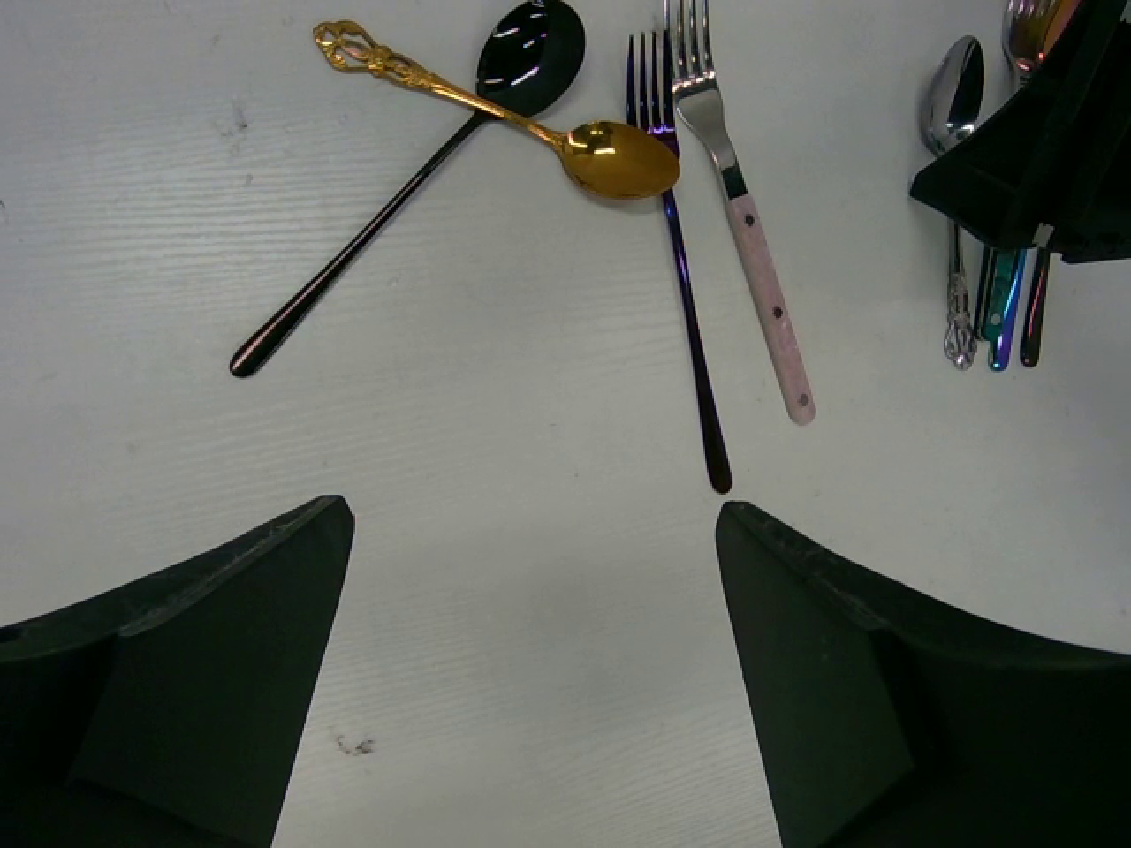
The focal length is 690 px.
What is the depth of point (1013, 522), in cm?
38.4
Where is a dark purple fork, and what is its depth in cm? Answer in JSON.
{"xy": [649, 106], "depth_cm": 31.4}
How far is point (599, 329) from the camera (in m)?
0.32
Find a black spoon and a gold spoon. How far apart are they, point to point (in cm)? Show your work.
Black spoon: pixel (532, 53), depth ≈ 28.7 cm
Gold spoon: pixel (614, 159), depth ≈ 30.0 cm
Offset in the image plane ≈ 5.3 cm
Depth offset = 30.0 - 28.7 = 1.3 cm
Distance = √(offset in the image plane² + depth offset²) = √(5.3² + 1.3²) = 5.5 cm
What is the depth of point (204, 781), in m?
0.09
